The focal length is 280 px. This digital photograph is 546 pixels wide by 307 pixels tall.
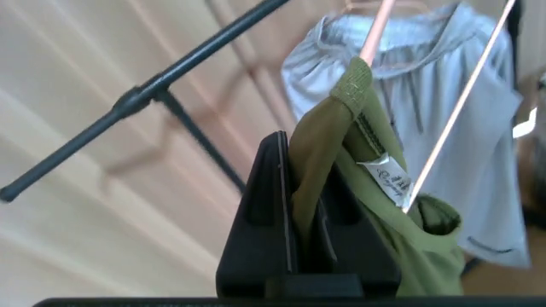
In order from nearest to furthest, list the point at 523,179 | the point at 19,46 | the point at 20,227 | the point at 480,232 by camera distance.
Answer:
the point at 19,46
the point at 20,227
the point at 480,232
the point at 523,179

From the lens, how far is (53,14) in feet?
1.552

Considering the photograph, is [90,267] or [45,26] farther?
[90,267]

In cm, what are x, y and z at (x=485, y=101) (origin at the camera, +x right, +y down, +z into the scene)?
(37.3, -8.7, 47.8)

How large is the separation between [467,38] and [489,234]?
62.5 cm

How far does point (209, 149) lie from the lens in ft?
1.694

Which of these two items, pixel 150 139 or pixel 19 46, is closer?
pixel 19 46

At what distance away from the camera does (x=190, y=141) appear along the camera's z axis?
2.302 feet

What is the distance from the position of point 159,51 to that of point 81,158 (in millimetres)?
284

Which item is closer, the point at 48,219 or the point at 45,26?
the point at 45,26

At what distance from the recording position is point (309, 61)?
2.028ft

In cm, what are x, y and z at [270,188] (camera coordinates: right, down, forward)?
(0.0, 1.3, 9.6)

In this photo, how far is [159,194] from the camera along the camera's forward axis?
2.373ft

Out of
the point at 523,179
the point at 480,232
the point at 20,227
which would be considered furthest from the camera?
the point at 523,179

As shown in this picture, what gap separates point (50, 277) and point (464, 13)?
1.064 metres

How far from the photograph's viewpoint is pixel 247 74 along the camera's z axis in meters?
0.633

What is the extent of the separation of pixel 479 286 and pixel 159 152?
1213 mm

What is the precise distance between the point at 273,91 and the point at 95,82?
387 millimetres

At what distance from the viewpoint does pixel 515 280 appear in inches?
38.46

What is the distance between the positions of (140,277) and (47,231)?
0.300 m

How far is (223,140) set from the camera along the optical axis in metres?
0.761

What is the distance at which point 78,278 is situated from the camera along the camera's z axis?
74.0 centimetres

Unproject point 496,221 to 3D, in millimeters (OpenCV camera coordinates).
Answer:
(596, 186, 721)
